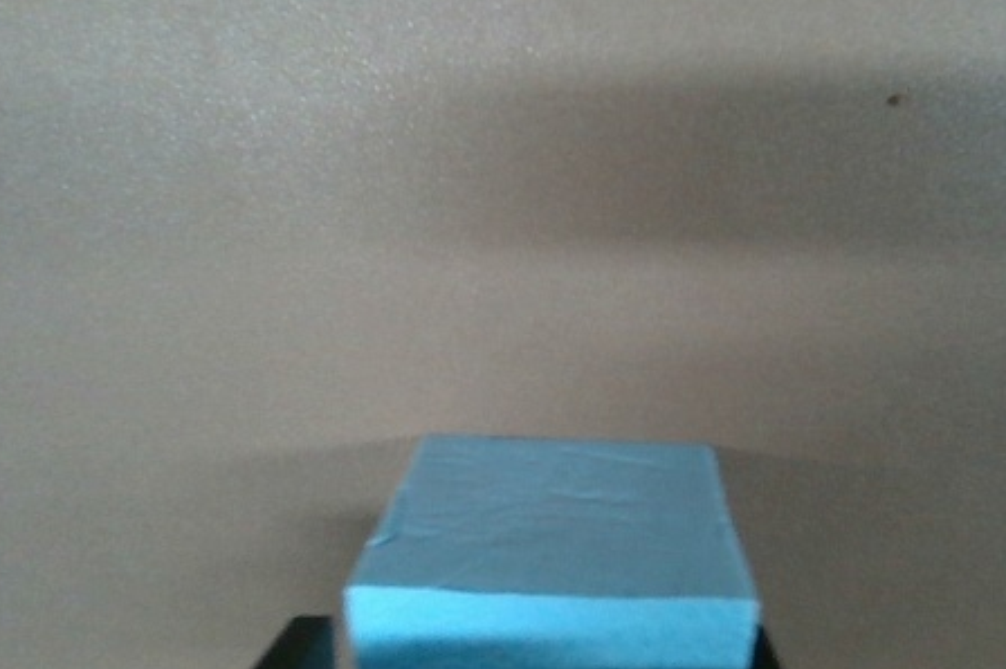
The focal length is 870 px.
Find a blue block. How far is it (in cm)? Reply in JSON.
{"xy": [553, 611], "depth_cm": 11.8}
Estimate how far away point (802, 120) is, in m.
0.160
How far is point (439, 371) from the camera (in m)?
0.171
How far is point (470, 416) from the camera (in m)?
0.173
